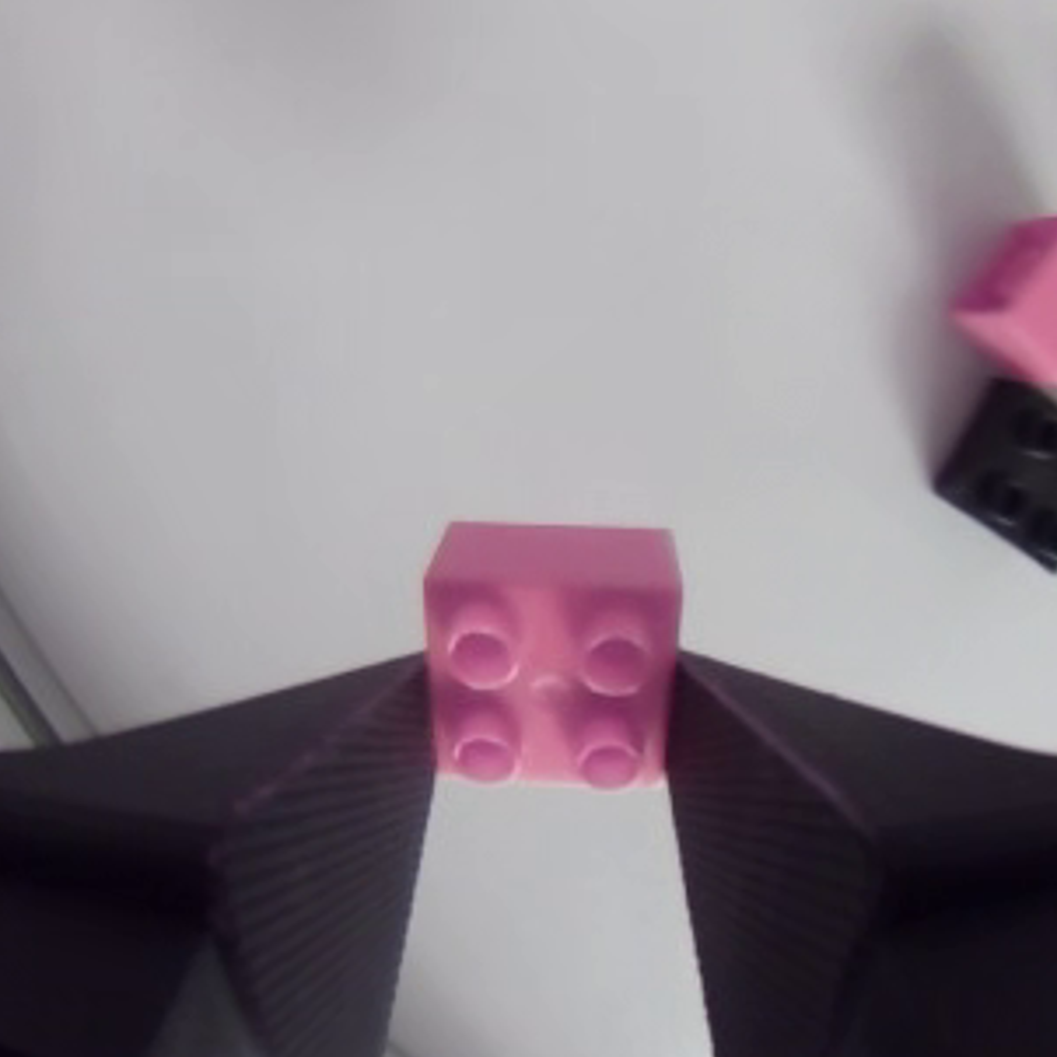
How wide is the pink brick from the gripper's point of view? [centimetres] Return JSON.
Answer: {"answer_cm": 3.1}
